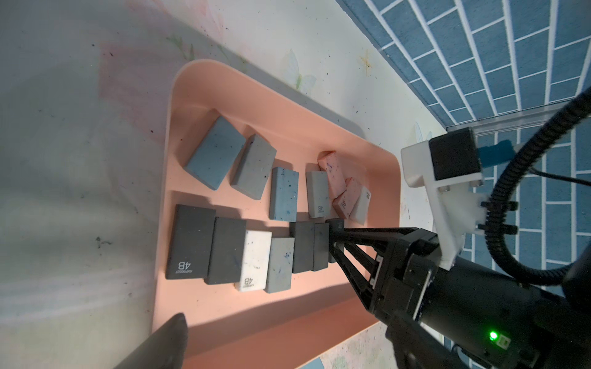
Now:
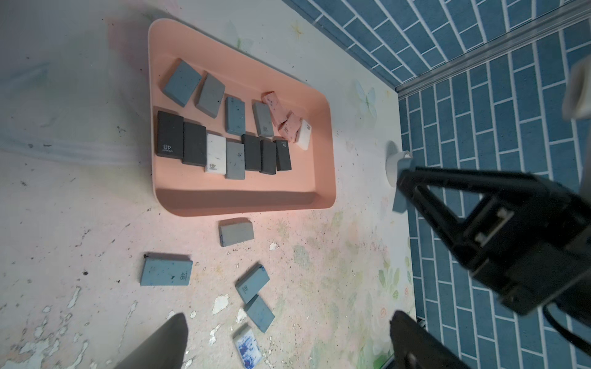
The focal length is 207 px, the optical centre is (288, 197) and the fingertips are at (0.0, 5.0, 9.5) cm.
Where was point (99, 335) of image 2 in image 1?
out of view
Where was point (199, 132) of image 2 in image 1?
[236, 232]
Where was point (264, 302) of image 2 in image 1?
out of view
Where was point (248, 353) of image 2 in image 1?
out of view
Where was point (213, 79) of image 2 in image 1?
[261, 141]
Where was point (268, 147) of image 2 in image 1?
[321, 233]
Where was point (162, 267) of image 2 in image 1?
out of view
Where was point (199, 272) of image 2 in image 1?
out of view
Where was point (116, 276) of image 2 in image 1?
out of view
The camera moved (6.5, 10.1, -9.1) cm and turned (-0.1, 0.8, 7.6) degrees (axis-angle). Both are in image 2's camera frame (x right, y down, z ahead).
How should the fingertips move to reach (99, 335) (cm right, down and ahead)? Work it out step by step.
Same point in image 1: out of view, so can't triangulate
Depth by eye ≈ 18.4 cm
Right of the camera ≈ -16.9 cm
Down from the camera ≈ 11.4 cm
Offset = (right, down, depth) − fingertips = (-16.9, 11.4, 18.4) − (0.0, 5.0, 9.5) = (-16.9, 6.4, 8.9) cm
Between the fingers? no
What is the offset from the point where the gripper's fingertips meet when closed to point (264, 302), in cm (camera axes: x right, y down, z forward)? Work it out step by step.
Same point in image 1: out of view, so can't triangulate
Depth by eye ≈ 28.9 cm
Right of the camera ≈ -3.3 cm
Down from the camera ≈ 13.7 cm
Offset = (right, down, depth) − fingertips = (-3.3, 13.7, 28.9) − (0.0, 5.0, 9.5) = (-3.3, 8.7, 19.4) cm
Between the fingers? no
